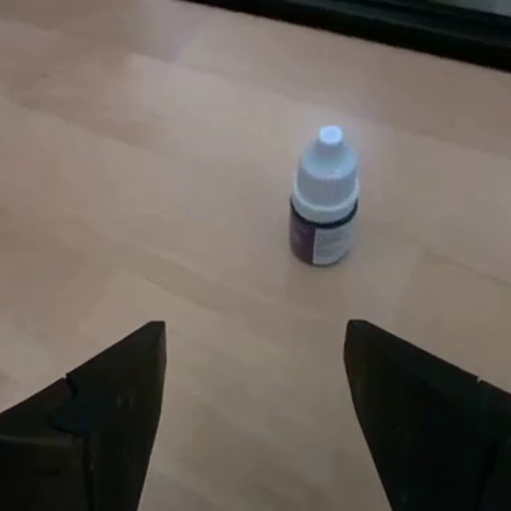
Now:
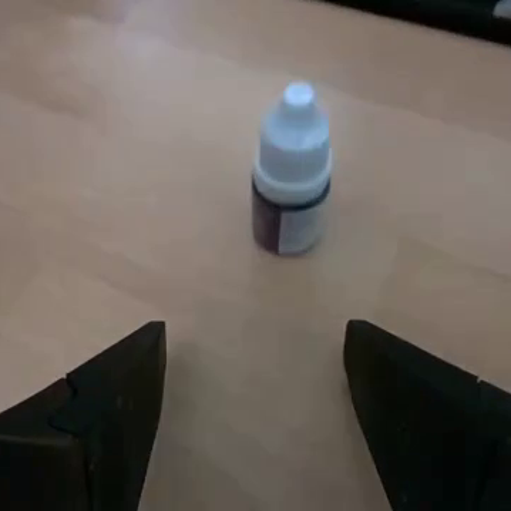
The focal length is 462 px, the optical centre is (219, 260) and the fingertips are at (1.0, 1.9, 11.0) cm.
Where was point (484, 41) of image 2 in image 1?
[502, 72]
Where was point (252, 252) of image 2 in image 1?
[289, 262]
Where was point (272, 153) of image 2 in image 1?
[308, 180]
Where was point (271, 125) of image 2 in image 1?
[306, 158]
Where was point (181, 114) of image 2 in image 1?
[226, 141]
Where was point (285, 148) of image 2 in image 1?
[319, 177]
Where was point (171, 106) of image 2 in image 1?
[217, 133]
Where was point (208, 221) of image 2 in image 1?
[250, 235]
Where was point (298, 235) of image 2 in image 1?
[330, 248]
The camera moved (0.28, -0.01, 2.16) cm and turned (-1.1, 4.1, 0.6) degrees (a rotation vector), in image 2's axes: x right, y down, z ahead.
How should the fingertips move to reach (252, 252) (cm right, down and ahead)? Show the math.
In image 1: (289, 262)
Lens distortion: small
Corrected for the turn = (289, 262) rotated by (1.1, -4.1, -0.6) degrees = (255, 253)
Shift in x = 255 - 252 = 3 px, too small to triangulate
Estimated depth ≈ 13.0 cm
Right of the camera = (x - centre x) · depth / focal length = (252 - 219) · 13.0 / 462 = 0.9 cm
Down from the camera = (y - centre y) · depth / focal length = (252 - 260) · 13.0 / 462 = -0.2 cm
From the fingertips = (right, down, depth) - fingertips = (0.9, -0.2, 13.0) - (1.0, 1.9, 11.0) = (-0.1, -2.1, 2.0) cm
Between the fingers? no
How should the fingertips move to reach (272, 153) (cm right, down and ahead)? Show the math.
In image 1: (308, 180)
Lens distortion: small
Corrected for the turn = (308, 180) rotated by (1.1, -4.1, -0.6) degrees = (273, 171)
Shift in y = 171 - 153 = 18 px
Pixels from centre = 171 - 260 = -89 px
Depth = (focal length · move down - pixels from centre · move ahead) / shift = (462 · (-0.01) - (-89) · 2.16) / 18 = (-4.62 - (-192.24)) / 18 = 187.62 / 18 = 10.4 cm
Right of the camera = (x - centre x) · depth / focal length = (272 - 219) · 10.4 / 462 = 1.2 cm
Down from the camera = (y - centre y) · depth / focal length = (153 - 260) · 10.4 / 462 = -2.4 cm
From the fingertips = (right, down, depth) - fingertips = (1.2, -2.4, 10.4) - (1.0, 1.9, 11.0) = (0.2, -4.3, -0.6) cm
Between the fingers? no
